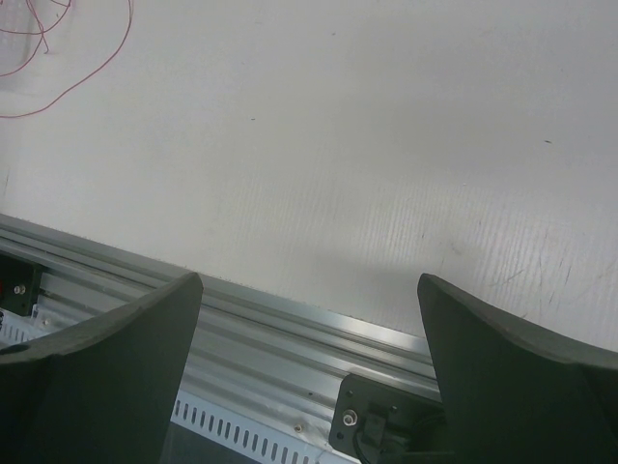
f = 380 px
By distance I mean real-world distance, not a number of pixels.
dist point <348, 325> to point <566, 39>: 294 mm
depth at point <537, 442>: 72 mm
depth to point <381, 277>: 338 mm
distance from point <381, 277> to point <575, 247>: 152 mm
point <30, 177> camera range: 495 mm
